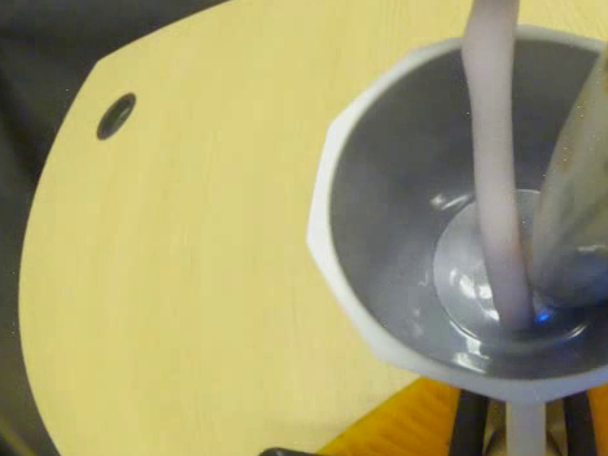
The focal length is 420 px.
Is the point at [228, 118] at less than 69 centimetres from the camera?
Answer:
Yes.
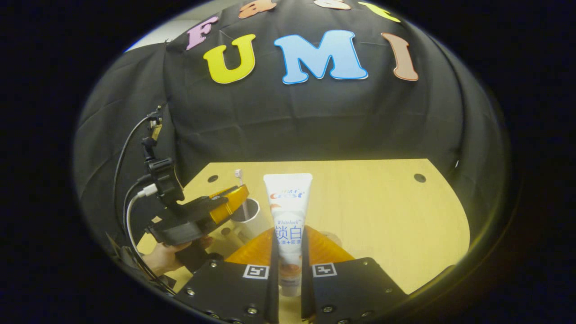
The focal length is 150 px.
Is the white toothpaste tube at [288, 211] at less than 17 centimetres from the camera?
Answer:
Yes.
